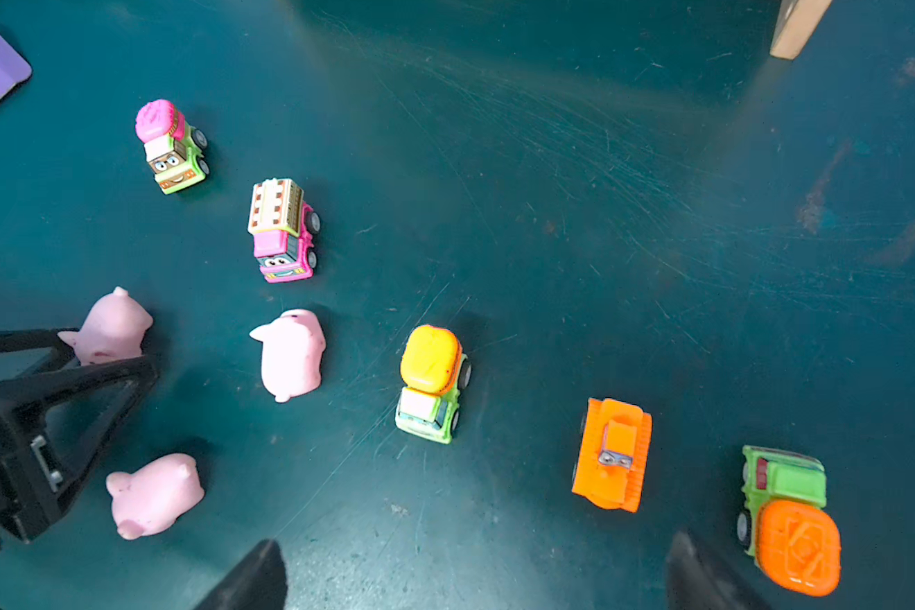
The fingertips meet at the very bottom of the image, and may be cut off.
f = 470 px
What's the lateral misalignment of the pink pig at pixel (153, 494) relative to the jaws? -> Left 15.4 centimetres.
Where's the orange-green vehicle at pixel (615, 428) relative to the claw, left or right? -> Right.
How far ahead of your fingertips is the pink pig at pixel (153, 494), counting only the way the gripper faces? -> 10.7 centimetres.
